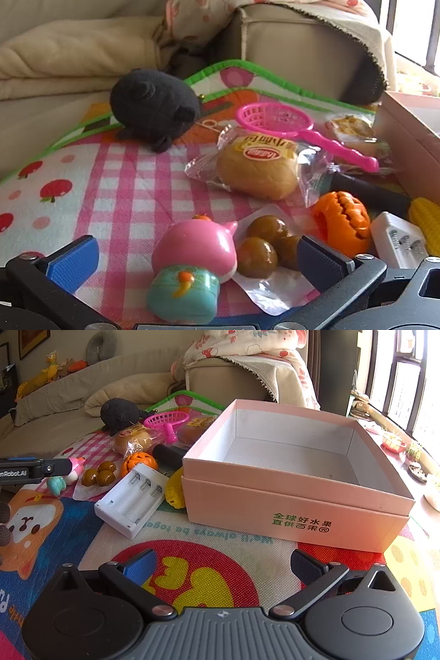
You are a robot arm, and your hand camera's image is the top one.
The true width of the black plush seen at (156, 106) is 9 centimeters.
The orange toy pumpkin seen at (344, 216) sits 20 centimeters from the camera.
Out of the play mat seen at (117, 186) and the yellow toy corn seen at (436, 226), the one further from the camera is the play mat.
The wrapped bun seen at (258, 171) lies at roughly 25 centimeters from the camera.
